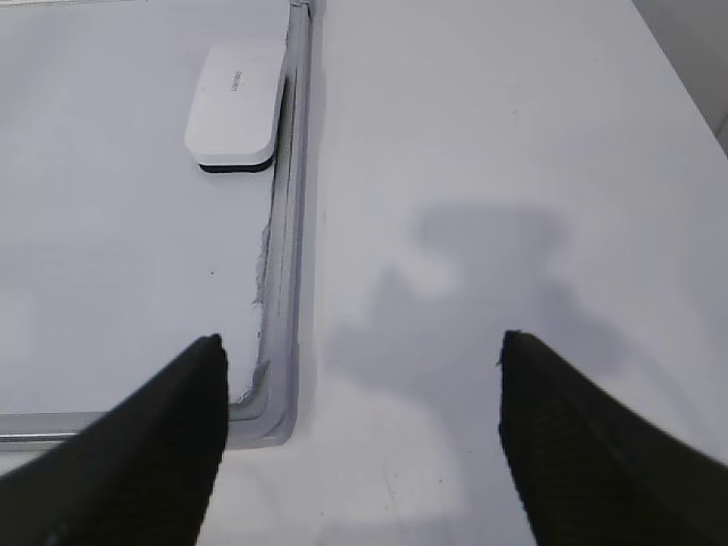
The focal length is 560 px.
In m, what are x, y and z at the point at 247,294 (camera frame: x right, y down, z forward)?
(-0.070, 0.025, 0.328)

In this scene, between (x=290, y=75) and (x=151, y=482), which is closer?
(x=151, y=482)

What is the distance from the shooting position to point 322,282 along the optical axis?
329mm

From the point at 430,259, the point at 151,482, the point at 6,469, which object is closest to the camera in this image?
the point at 151,482

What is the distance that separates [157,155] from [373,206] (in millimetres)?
164

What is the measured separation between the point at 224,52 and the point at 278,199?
0.15m

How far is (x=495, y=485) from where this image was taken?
0.861 feet

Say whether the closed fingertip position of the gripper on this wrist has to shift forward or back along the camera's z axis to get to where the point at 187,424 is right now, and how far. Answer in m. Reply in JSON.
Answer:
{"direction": "back", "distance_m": 0.024}

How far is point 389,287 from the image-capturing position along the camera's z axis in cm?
32.6

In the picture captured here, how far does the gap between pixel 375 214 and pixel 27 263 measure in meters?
0.22

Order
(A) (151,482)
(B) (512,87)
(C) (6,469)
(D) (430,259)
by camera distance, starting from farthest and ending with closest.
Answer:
1. (B) (512,87)
2. (D) (430,259)
3. (C) (6,469)
4. (A) (151,482)

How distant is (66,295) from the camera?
1.077 feet

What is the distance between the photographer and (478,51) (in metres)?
0.47

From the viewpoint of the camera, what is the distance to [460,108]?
42.3 cm

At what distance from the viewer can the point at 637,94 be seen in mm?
426

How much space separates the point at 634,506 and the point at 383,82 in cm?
41.3

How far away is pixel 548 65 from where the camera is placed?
451mm

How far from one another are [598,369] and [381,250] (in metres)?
0.14

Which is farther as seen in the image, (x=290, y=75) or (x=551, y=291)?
(x=290, y=75)

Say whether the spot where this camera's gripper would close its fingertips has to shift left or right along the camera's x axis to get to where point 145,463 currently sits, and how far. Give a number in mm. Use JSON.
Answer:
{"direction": "left", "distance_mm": 30}

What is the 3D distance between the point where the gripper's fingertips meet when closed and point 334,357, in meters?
0.18

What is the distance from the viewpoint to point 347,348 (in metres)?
0.30

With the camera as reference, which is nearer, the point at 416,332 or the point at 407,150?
the point at 416,332

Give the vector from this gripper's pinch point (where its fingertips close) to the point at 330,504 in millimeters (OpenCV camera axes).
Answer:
(-16, 91, 138)

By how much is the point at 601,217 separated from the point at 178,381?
0.32 meters

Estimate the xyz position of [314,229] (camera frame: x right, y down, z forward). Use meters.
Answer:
(-0.033, -0.015, 0.355)

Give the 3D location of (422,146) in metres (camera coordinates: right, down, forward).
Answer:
(0.040, -0.076, 0.398)
